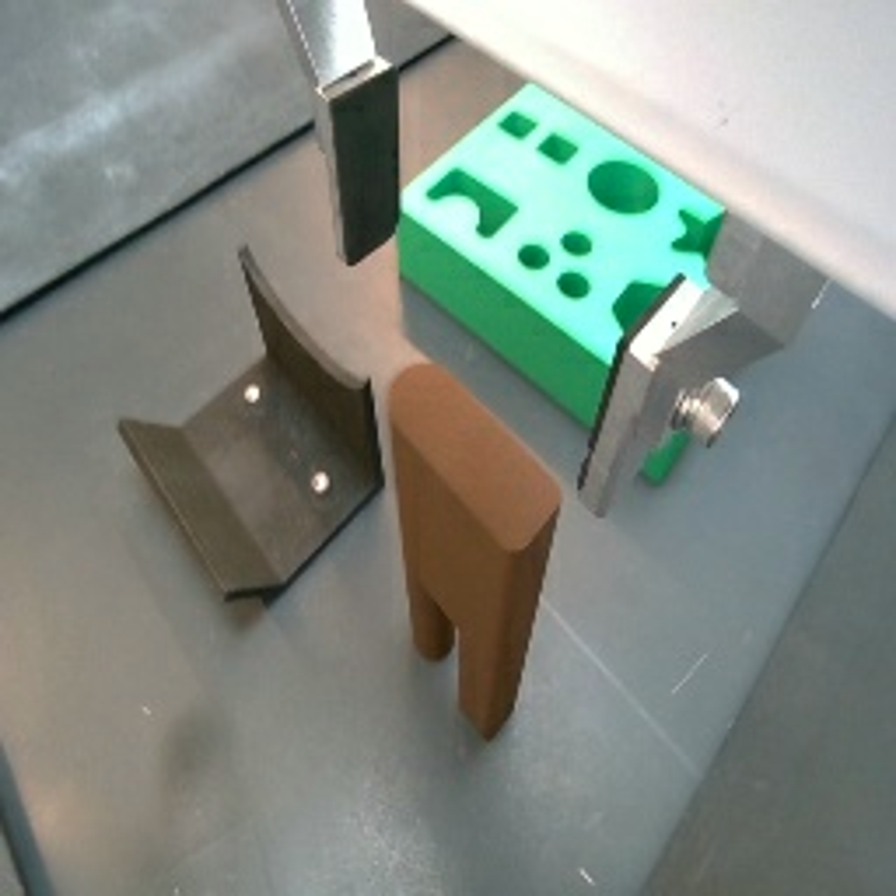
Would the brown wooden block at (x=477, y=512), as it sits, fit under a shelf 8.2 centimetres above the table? nope
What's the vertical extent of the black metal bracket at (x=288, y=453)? 6.0 centimetres
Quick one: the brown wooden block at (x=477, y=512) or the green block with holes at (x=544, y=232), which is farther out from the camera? the green block with holes
